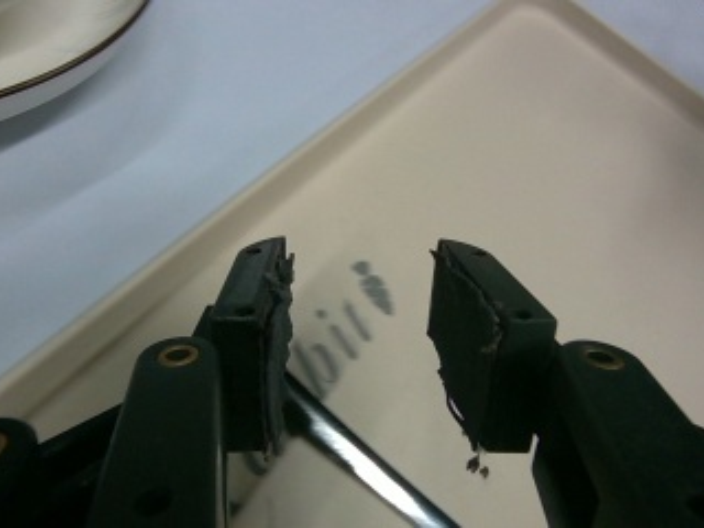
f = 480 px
> If you measured from the camera, would the spot at 150,377 or the spot at 694,150 be closer?
spot at 150,377
> What's the straight distance from the spot at 150,377 over to the spot at 452,166? Use meters. No need to be exact. Digits only.
0.16
> Distance of the spot at 221,326 from the lens? Use meters. No need to be exact. Digits only.
0.07
> Find the depth of the spot at 359,262. Use meters. No need to be exact. Digits only.
0.16
